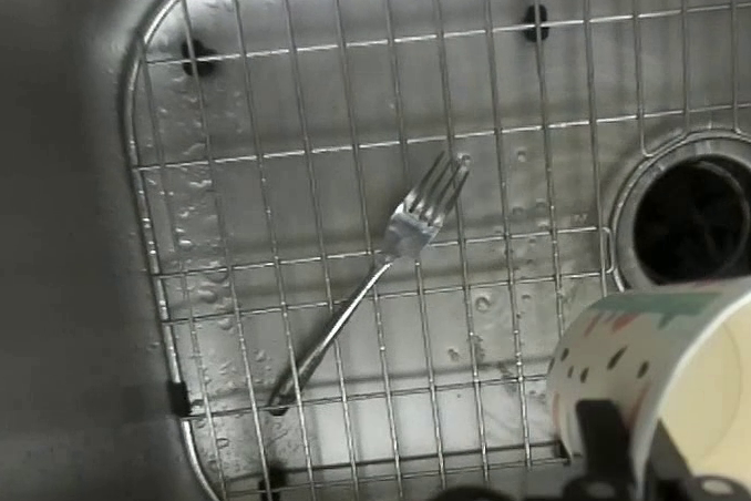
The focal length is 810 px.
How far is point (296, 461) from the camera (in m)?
0.51
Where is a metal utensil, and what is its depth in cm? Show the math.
Position in the image: (414, 225)
Edge pixels: (272, 414), (460, 163)
Size in the image = √((460 − 272)² + (414 − 163)²) = 314 px
Physical size ≈ 18.9 cm
Distance from the camera = focal length × physical size / size in the image = 810 × 18.9 / 314 = 48.8 cm
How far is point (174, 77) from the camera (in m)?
0.45
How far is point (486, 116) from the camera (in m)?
0.47
